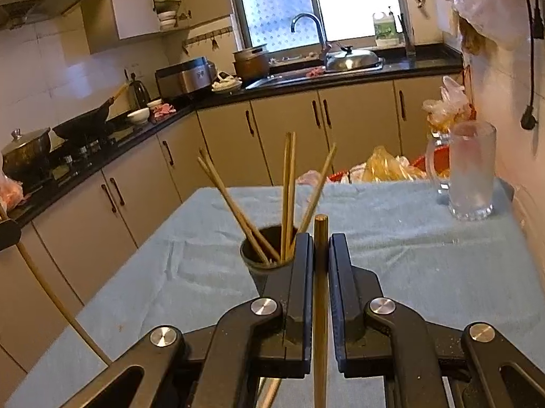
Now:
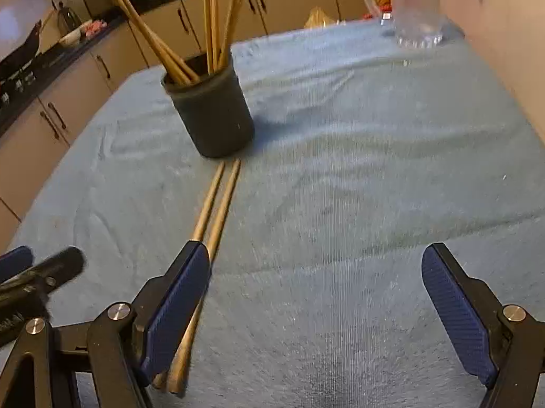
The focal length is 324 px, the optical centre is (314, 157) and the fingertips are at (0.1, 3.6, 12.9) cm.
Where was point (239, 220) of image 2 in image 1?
[295, 381]
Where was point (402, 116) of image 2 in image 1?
[442, 302]
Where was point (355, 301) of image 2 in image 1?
out of view
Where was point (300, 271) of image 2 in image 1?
out of view
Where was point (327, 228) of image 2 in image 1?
[364, 397]
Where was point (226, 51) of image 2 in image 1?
[297, 238]
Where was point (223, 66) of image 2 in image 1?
[293, 256]
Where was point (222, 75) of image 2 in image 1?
[291, 263]
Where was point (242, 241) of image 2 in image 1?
[295, 396]
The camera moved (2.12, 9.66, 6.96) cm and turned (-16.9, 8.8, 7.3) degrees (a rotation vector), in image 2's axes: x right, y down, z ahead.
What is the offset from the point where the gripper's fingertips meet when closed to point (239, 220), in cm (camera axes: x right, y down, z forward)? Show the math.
Match in image 1: (295, 381)
Lens distortion: too large to triangulate
Depth by eye ≈ 28.4 cm
Right of the camera ≈ -6.8 cm
Down from the camera ≈ 5.7 cm
From the fingertips = (right, down, depth) − fingertips = (-6.8, 5.7, 28.4) − (0.1, 3.6, 12.9) = (-6.9, 2.1, 15.5) cm
Would closing now pinch that exact spot? no
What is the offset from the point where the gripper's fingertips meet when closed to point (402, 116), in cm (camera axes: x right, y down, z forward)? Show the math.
Match in image 1: (442, 302)
Lens distortion: too large to triangulate
Depth by eye ≈ 34.4 cm
Right of the camera ≈ 9.7 cm
Down from the camera ≈ -4.5 cm
From the fingertips = (right, down, depth) − fingertips = (9.7, -4.5, 34.4) − (0.1, 3.6, 12.9) = (9.6, -8.1, 21.5) cm
Would closing now pinch that exact spot? no
